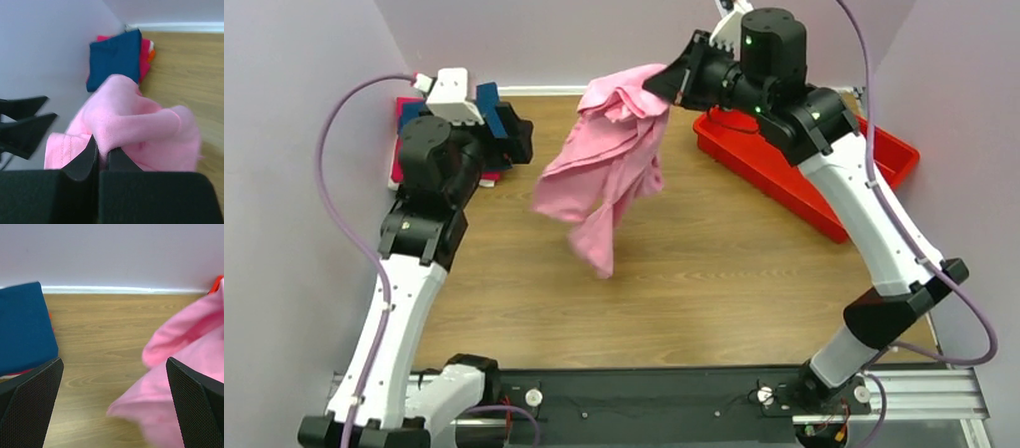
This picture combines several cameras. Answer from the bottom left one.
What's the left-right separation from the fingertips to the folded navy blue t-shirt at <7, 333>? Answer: left: 24.9 centimeters
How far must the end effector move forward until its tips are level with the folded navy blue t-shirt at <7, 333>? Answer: approx. 18.8 centimeters
